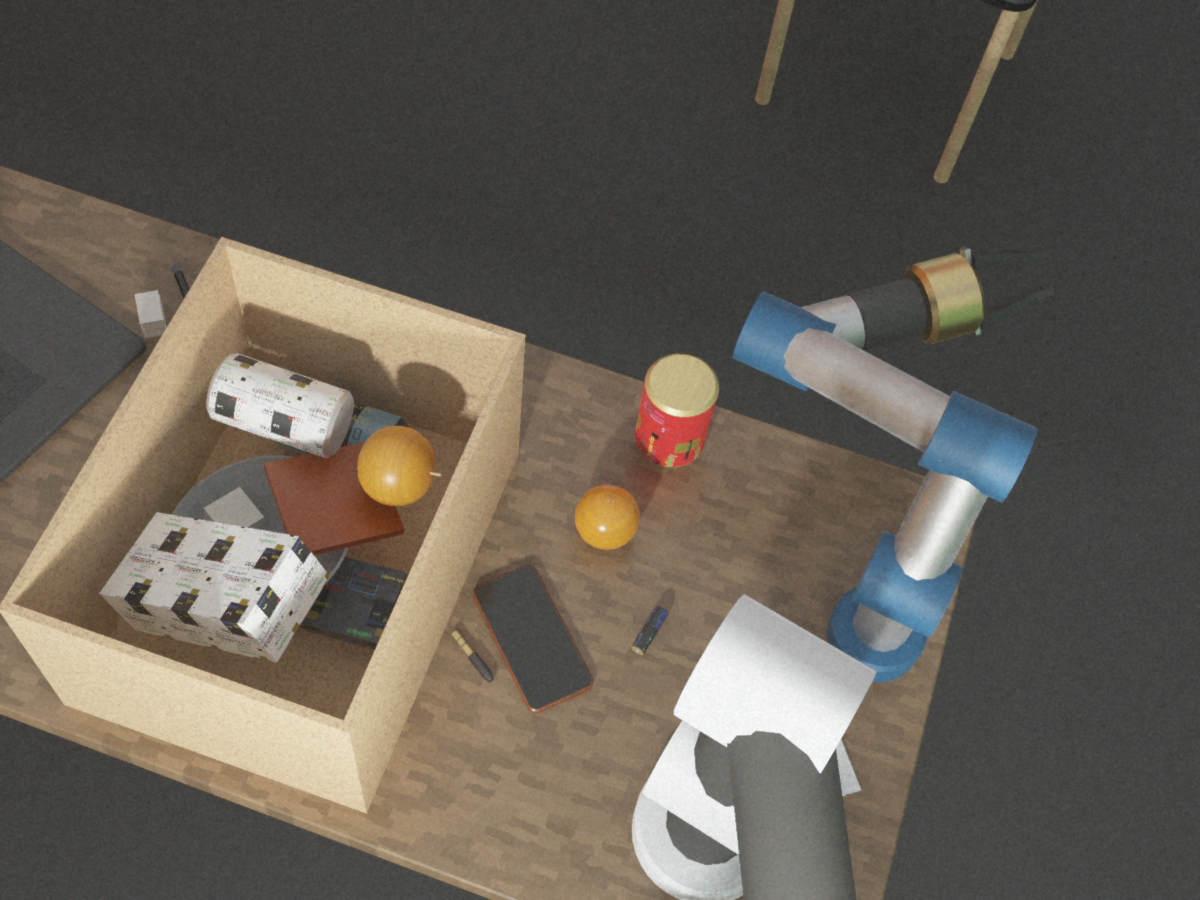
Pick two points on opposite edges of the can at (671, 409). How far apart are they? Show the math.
Actual size ~ 7.0 cm
Edge pixels: (641, 401), (710, 419)
Size in pixels = sqrt((710 - 641)**2 + (419 - 401)**2) = 71 px
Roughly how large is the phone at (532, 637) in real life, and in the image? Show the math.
Actual size ~ 14.2 cm
Edge pixels: (501, 575), (564, 701)
Size in pixels = sqrt((564 - 501)**2 + (701 - 575)**2) = 141 px
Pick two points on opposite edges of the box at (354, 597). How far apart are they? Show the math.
Actual size ~ 7.7 cm
Edge pixels: (337, 638), (370, 563)
Size in pixels = sqrt((370 - 337)**2 + (638 - 563)**2) = 82 px
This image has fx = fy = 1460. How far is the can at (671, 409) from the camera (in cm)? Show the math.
Depth = focal length * actual size / size in pixels = 1460 * 7.0 / 71 = 143.9 cm
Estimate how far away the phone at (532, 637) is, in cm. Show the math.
Depth = focal length * actual size / size in pixels = 1460 * 14.2 / 141 = 147.0 cm
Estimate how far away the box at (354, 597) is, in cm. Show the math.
Depth = focal length * actual size / size in pixels = 1460 * 7.7 / 82 = 137.1 cm
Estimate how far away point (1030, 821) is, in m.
2.180
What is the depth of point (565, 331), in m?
2.557
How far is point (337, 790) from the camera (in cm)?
128.5
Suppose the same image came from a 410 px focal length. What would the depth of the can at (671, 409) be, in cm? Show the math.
Depth = focal length * actual size / size in pixels = 410 * 7.0 / 71 = 40.4 cm
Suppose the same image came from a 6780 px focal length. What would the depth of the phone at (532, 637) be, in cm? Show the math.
Depth = focal length * actual size / size in pixels = 6780 * 14.2 / 141 = 682.8 cm
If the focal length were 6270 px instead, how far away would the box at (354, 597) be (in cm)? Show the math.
Depth = focal length * actual size / size in pixels = 6270 * 7.7 / 82 = 588.8 cm
